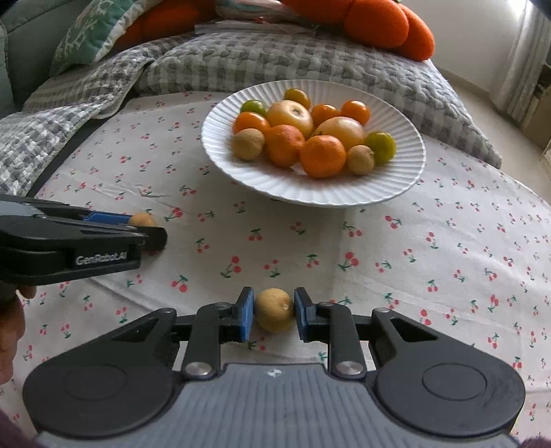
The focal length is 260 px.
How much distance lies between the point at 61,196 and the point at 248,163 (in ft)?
0.809

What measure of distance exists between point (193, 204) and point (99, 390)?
7.70 inches

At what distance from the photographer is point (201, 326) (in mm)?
78

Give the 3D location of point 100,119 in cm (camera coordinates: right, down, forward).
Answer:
(-29.2, -19.2, 32.7)

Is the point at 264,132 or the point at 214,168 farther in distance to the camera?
the point at 214,168

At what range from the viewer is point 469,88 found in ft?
4.780

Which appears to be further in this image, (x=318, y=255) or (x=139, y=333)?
(x=318, y=255)

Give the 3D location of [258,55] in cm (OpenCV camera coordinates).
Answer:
(-2.3, -26.0, 30.9)

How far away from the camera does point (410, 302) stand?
172 millimetres

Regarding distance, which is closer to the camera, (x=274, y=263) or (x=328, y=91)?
(x=274, y=263)

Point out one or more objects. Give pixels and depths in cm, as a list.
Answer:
- plate (241, 176): 18.2 cm

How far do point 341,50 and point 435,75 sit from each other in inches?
6.90

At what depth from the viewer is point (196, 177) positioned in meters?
0.242

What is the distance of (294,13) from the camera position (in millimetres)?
396

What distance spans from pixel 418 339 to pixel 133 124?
0.401 m

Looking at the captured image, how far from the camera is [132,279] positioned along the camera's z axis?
0.181m

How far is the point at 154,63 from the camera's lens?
0.341 m

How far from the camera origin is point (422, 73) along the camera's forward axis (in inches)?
11.57
